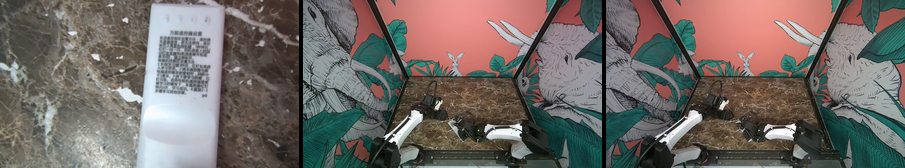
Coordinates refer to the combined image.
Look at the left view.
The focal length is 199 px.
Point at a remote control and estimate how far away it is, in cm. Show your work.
Location: (184, 66)
Endpoints: (139, 135), (217, 142)
Span in pixels = √((217 − 139)² + (142 − 135)²) = 78 px
Real span ≈ 4.6 cm
Depth = focal length × real span ÷ span in pixels = 199 × 4.6 ÷ 78 = 11.7 cm
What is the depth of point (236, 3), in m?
0.14
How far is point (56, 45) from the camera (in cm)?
15.1
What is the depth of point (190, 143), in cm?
11.6
